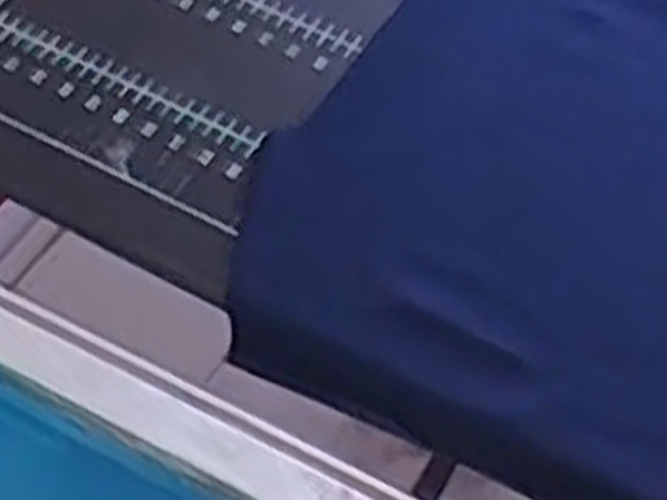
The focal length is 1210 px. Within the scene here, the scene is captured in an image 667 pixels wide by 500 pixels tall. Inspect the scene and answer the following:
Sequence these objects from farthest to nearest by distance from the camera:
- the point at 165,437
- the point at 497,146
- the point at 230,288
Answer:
the point at 497,146, the point at 230,288, the point at 165,437

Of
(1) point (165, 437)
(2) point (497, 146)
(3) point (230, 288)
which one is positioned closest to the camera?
(1) point (165, 437)

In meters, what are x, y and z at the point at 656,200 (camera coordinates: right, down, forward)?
(0.199, -0.031, 0.733)

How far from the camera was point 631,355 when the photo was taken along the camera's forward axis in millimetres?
643

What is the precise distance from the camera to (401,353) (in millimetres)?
636

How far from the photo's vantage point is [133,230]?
2.238 feet

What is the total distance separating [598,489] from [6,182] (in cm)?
37.2

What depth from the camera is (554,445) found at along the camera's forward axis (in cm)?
60.9

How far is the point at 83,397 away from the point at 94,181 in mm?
153

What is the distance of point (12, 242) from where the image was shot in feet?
2.307

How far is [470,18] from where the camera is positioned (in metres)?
0.769

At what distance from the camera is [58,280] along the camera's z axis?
2.266 feet

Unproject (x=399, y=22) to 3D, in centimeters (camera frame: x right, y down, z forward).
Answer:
(4.2, -14.5, 76.4)

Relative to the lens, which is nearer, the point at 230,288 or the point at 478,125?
the point at 230,288

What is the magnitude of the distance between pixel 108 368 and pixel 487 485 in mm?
198

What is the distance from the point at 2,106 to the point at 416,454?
0.320 metres

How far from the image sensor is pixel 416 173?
71.8 cm

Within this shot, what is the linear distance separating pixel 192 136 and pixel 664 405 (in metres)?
0.307

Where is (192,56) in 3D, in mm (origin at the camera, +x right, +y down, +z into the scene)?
(-87, -121, 756)

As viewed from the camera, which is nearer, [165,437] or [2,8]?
[165,437]

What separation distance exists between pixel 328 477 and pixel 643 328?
0.202 meters

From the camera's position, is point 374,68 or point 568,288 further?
point 374,68

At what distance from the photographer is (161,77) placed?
75.6cm
